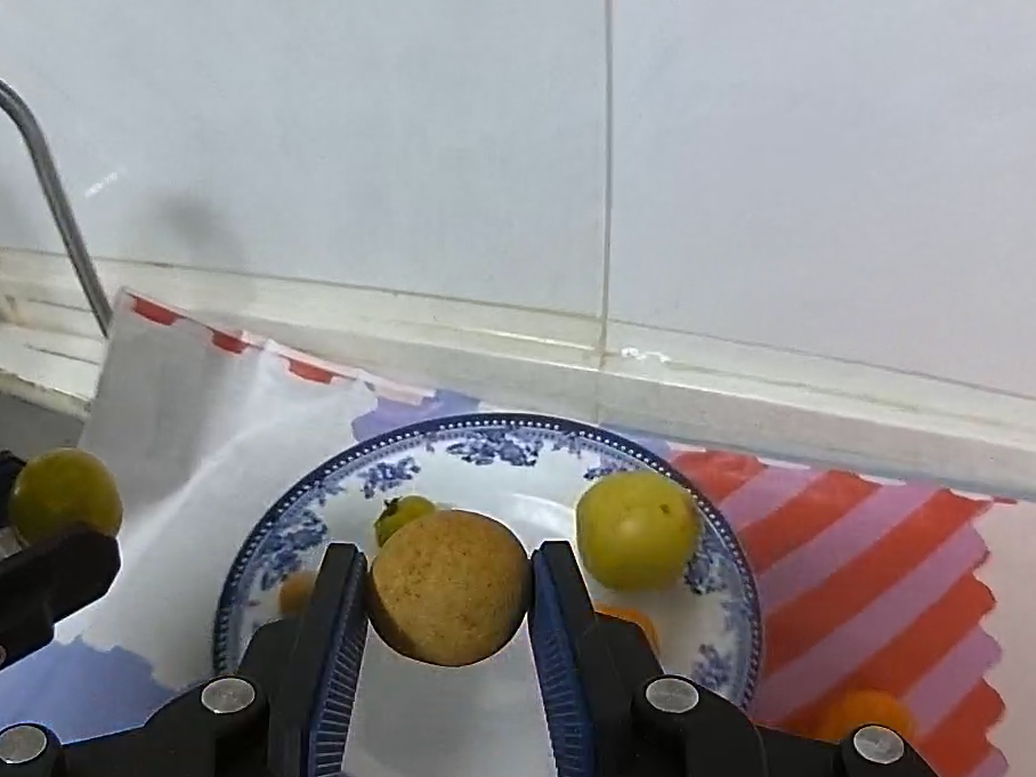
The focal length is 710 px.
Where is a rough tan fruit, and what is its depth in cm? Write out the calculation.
Location: (447, 590)
Opposite edges: (369, 574), (530, 593)
Span in pixels = √((530 − 369)² + (593 − 574)²) = 162 px
Real span ≈ 2.6 cm
Depth = focal length × real span / span in pixels = 710 × 2.6 / 162 = 11.4 cm
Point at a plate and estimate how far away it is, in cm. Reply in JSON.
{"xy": [438, 776], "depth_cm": 22.0}
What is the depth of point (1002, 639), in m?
0.221
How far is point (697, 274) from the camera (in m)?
0.289
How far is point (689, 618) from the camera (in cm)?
25.4
